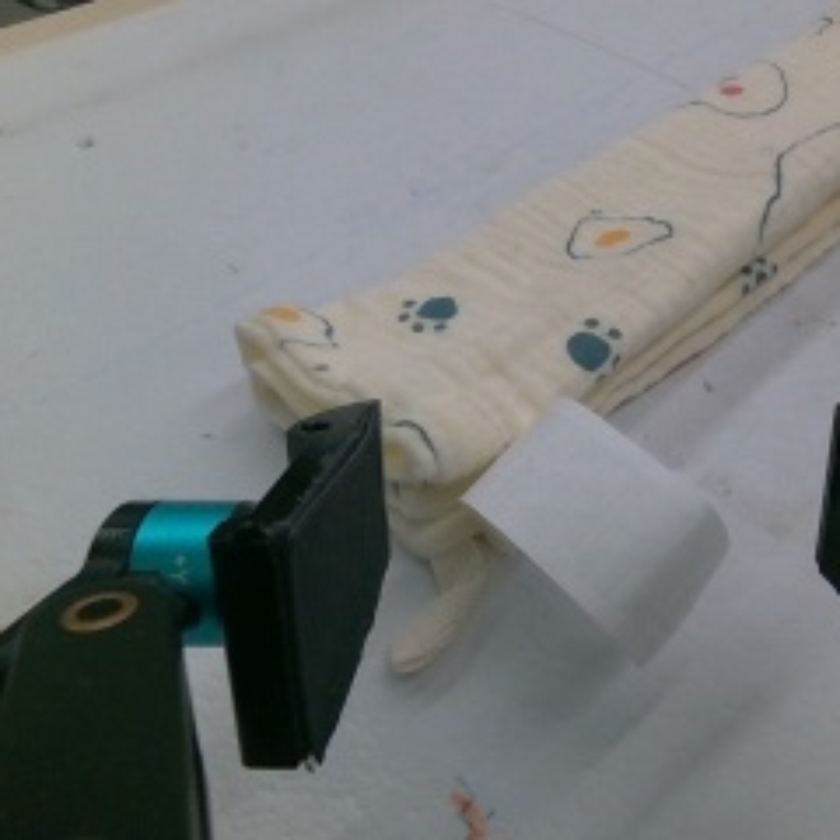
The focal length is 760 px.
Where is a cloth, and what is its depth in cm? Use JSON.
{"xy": [607, 278], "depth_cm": 19.1}
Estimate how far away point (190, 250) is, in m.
0.240
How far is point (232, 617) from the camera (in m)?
0.071
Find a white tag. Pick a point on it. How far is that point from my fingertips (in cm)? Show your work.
Where the fingertips would meet: at (597, 470), depth ≈ 11.4 cm
White tag: at (575, 498), depth ≈ 13.9 cm
Forward = object depth - fingertip depth = 13.9 - 11.4 = 2.5 cm
Right of the fingertips ≈ -0.2 cm
Down from the fingertips ≈ 0.7 cm
Distance = √(forward² + right² + down²) = √(2.5² + (-0.2)² + 0.7²) = 2.6 cm
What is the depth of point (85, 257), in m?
0.236
